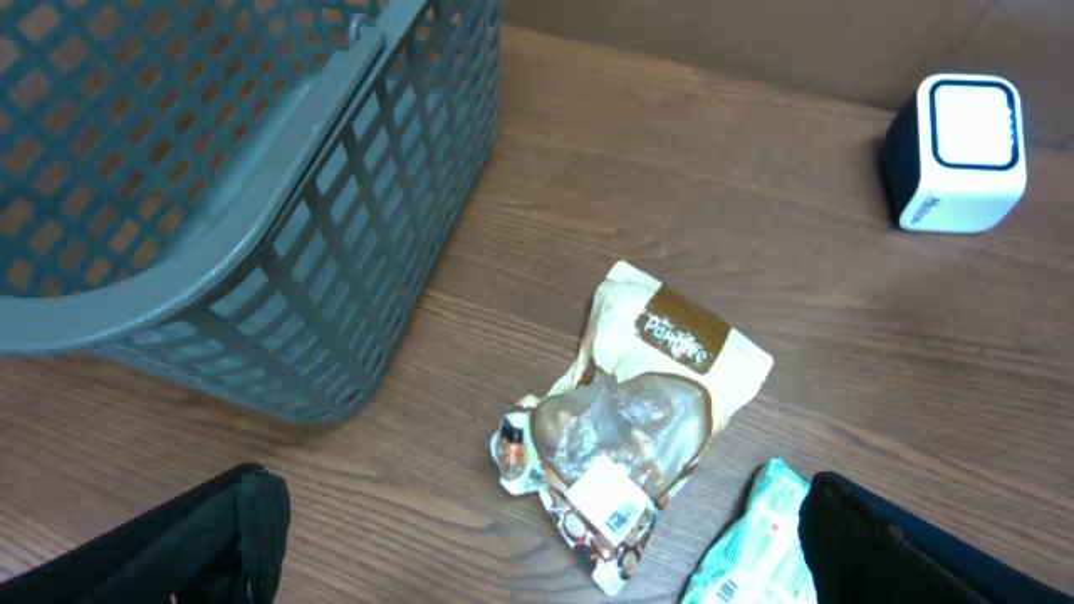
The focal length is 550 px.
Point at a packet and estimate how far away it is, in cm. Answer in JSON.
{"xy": [598, 445], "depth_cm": 38.7}
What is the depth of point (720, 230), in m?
0.519
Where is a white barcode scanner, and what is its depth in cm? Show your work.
Pixel: (952, 143)
Endpoints: (954, 74), (954, 232)
Apparent size = 232 − 74 = 158 px
True size ≈ 14.1 cm
Depth = focal length × true size ÷ apparent size = 550 × 14.1 ÷ 158 = 49.1 cm
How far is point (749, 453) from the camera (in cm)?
42.1
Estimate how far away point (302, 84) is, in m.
0.591
